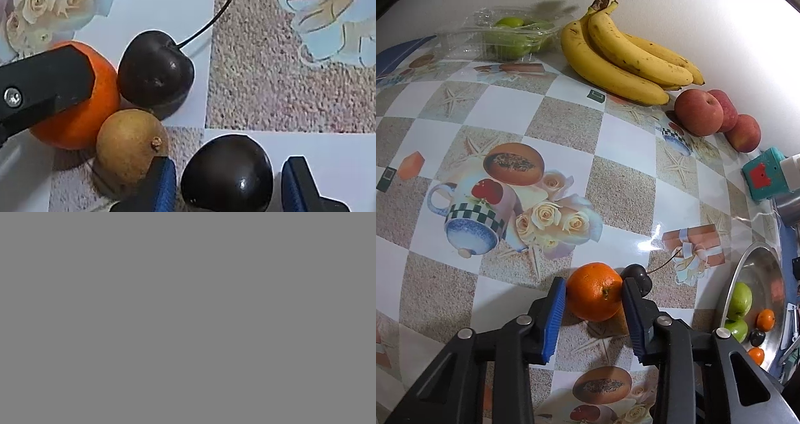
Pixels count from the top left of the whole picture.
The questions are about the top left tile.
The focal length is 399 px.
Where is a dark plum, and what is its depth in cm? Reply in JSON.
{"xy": [228, 188], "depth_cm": 11.5}
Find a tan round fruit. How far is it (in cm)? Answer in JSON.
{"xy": [133, 146], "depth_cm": 12.6}
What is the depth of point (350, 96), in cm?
13.3
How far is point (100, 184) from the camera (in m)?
0.15
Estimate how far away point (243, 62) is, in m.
0.15
